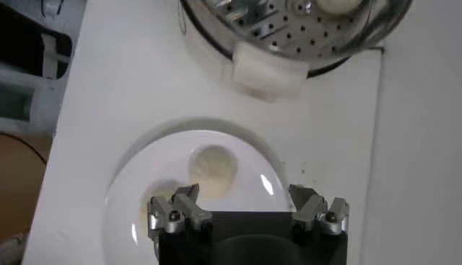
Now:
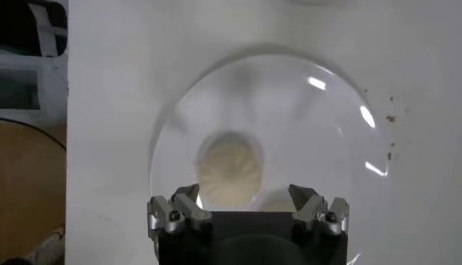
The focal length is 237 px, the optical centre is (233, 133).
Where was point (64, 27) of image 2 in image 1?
[68, 56]
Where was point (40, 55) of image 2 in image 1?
[41, 75]
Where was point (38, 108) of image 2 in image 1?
[28, 119]
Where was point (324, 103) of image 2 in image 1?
[248, 169]
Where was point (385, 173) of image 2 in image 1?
hidden
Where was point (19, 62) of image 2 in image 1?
[20, 78]
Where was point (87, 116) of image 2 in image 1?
[66, 154]
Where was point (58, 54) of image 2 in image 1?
[57, 77]
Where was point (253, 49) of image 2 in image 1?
[201, 121]
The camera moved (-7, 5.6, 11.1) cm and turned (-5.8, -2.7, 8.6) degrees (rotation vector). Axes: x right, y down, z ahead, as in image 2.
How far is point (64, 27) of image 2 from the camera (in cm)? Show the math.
Same point in image 1: (68, 56)
Lens distortion: small
Without the rotation = (68, 56) rotated by (5.8, 2.7, -8.6) degrees = (68, 57)
Parallax in y = 57 - 27 = 30 px
Pixels from centre = 57 - 133 = -76 px
Depth = (focal length * move down - pixels from centre * move ahead) / parallax = (237 * 5.6 - (-76) * 11.1) / 30 = (1327.2 - (-843.6)) / 30 = 2170.8 / 30 = 72.4 cm
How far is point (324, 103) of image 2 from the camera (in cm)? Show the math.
Same point in image 1: (248, 169)
Lens distortion: small
Without the rotation = (248, 169) rotated by (5.8, 2.7, -8.6) degrees = (262, 141)
Parallax in x = 262 - 324 = -62 px
Pixels from centre = 262 - 233 = 29 px
Depth = (focal length * move right - pixels from centre * move ahead) / parallax = (237 * (-7) - 29 * 11.1) / (-62) = (-1659 - 321.9) / (-62) = -1980.9 / (-62) = 32.0 cm
